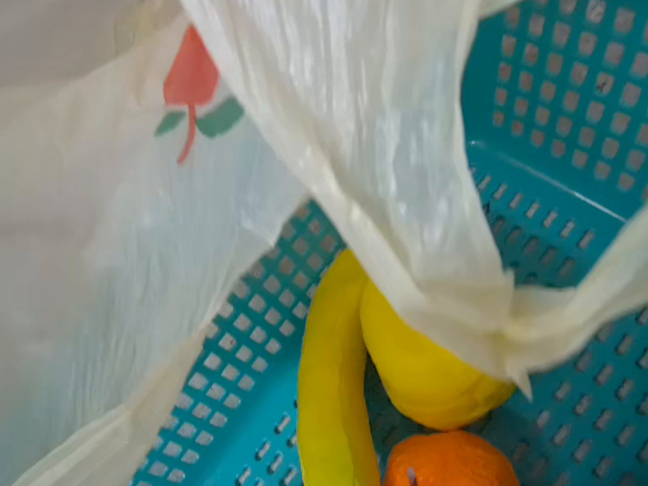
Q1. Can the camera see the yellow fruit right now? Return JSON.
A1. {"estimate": true}

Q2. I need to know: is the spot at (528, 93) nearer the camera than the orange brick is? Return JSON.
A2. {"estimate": null}

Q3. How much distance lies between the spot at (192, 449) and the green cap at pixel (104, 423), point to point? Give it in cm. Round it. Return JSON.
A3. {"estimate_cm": null}

